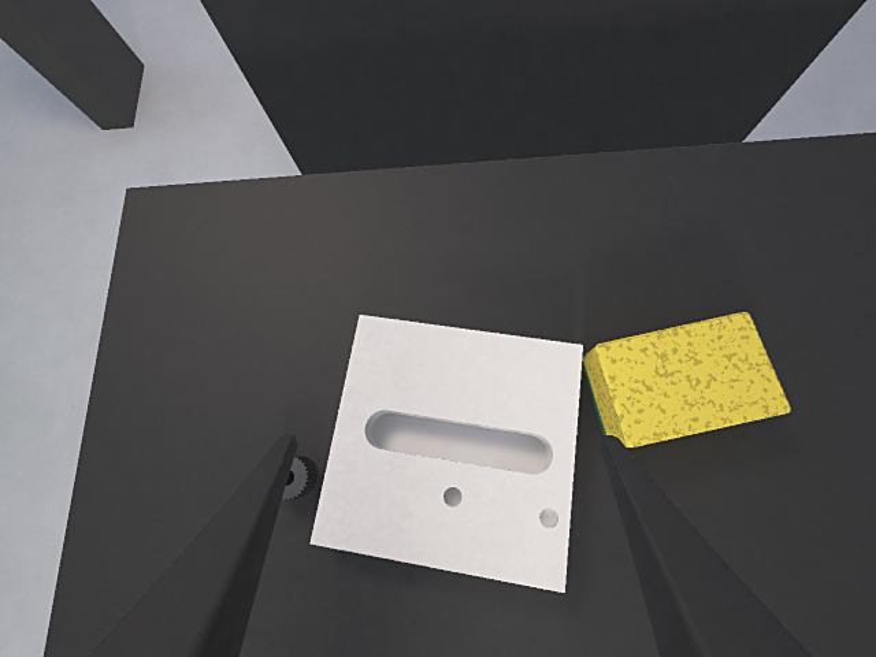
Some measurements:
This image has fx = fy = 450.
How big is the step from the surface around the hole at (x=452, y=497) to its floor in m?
0.009 meters
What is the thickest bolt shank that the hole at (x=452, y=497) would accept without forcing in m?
0.011 meters
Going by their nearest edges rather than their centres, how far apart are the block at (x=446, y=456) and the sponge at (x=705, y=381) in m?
0.005 meters
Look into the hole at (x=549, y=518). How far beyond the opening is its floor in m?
0.004 meters
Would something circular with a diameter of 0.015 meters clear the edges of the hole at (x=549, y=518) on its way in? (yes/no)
No
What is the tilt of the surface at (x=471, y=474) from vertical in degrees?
90 degrees
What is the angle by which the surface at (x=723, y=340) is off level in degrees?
0 degrees
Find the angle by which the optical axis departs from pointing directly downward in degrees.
16 degrees
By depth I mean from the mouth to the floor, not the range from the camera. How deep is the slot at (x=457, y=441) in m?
0.020 meters
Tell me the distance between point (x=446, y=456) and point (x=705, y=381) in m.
0.159 meters
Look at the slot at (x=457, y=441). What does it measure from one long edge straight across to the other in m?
0.023 meters
